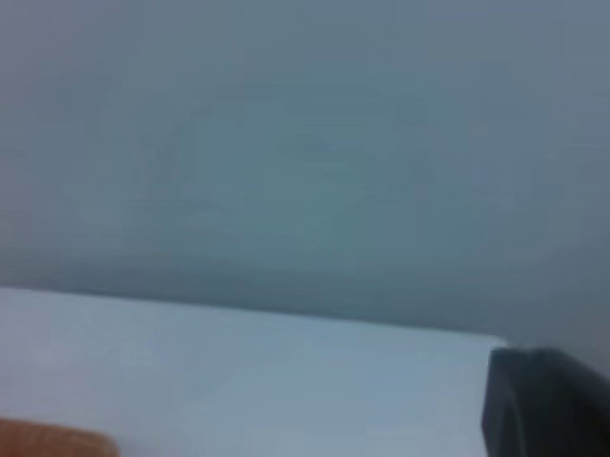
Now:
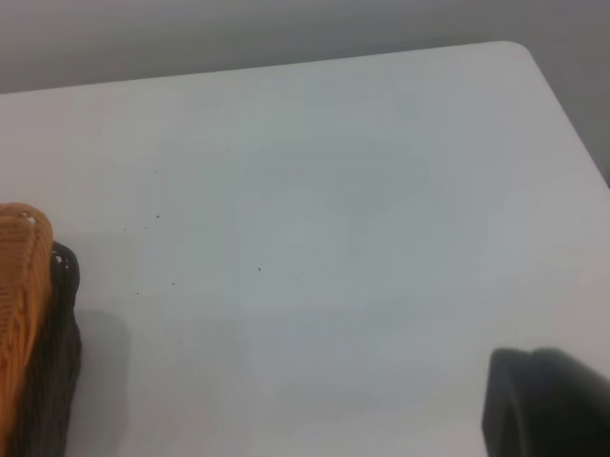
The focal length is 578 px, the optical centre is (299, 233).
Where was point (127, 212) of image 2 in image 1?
[146, 432]
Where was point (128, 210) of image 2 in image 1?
[147, 430]
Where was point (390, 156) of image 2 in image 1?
[355, 429]
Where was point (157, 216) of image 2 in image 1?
[168, 440]
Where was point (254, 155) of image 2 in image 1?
[253, 402]
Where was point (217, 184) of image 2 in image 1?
[219, 422]
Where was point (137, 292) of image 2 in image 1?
out of view
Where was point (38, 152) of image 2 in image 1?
[95, 362]
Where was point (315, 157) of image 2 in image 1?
[299, 415]
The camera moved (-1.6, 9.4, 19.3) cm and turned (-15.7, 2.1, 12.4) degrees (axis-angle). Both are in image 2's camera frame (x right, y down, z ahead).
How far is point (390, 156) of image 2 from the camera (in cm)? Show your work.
Same point in image 1: (355, 429)
Lens distortion: small
Corrected for the turn = (355, 429) rotated by (15.7, -2.1, -12.4) degrees = (354, 251)
Shift in y = 251 − 156 = 95 px
Pixels from centre = 251 − 233 = 18 px
Depth = (focal length × move down − pixels from centre × move ahead) ÷ shift = (578 × 9.4 − 18 × 19.3) ÷ 95 = (5433.2 − 347.4) ÷ 95 = 5085.8 ÷ 95 = 53.5 cm
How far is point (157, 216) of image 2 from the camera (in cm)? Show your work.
Same point in image 1: (168, 440)
Lens distortion: small
Corrected for the turn = (168, 440) rotated by (15.7, -2.1, -12.4) degrees = (183, 299)
Shift in y = 299 − 216 = 83 px
Pixels from centre = 299 − 233 = 66 px
Depth = (focal length × move down − pixels from centre × move ahead) ÷ shift = (578 × 9.4 − 66 × 19.3) ÷ 83 = (5433.2 − 1273.8) ÷ 83 = 4159.4 ÷ 83 = 50.1 cm
